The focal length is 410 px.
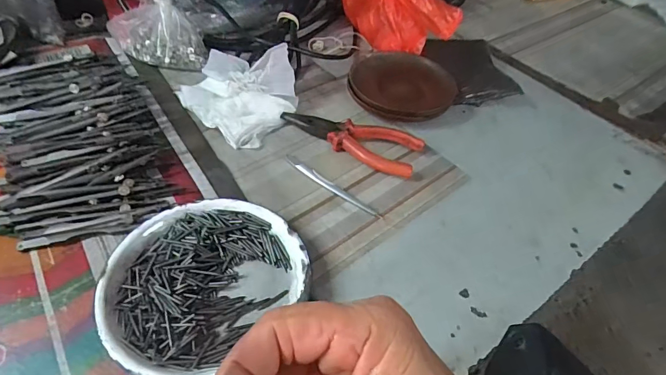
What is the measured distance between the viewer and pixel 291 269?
0.954 ft

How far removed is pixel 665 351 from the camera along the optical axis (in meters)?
1.079

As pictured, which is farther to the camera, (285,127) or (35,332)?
(285,127)

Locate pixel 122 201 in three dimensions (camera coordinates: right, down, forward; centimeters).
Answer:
(-16.3, 1.1, 31.4)

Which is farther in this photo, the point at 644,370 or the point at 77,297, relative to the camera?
the point at 644,370

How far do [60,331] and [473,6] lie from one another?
2.240 feet

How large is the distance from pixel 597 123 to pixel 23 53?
0.635 meters

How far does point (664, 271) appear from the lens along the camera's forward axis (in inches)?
44.26

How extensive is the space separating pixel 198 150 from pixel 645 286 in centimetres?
129.7

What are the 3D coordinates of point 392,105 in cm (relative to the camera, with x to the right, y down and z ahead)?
(6.6, -9.0, 44.6)

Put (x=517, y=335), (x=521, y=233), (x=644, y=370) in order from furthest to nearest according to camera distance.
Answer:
(x=644, y=370) > (x=521, y=233) > (x=517, y=335)

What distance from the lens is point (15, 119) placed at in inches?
13.28

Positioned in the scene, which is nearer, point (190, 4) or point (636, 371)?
point (190, 4)

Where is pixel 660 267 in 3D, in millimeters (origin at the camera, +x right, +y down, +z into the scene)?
(911, 221, 1128)

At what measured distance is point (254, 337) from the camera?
0.146 m

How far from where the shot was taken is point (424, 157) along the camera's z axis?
1.309 feet

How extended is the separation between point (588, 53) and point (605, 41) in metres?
0.052

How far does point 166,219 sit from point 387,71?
0.293 meters

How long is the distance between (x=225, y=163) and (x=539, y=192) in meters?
0.294

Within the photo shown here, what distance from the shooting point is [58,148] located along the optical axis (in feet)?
1.073

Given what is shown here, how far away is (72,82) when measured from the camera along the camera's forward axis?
37.1 centimetres

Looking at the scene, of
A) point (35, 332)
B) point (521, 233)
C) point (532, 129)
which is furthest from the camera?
point (532, 129)

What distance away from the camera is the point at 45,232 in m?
0.293
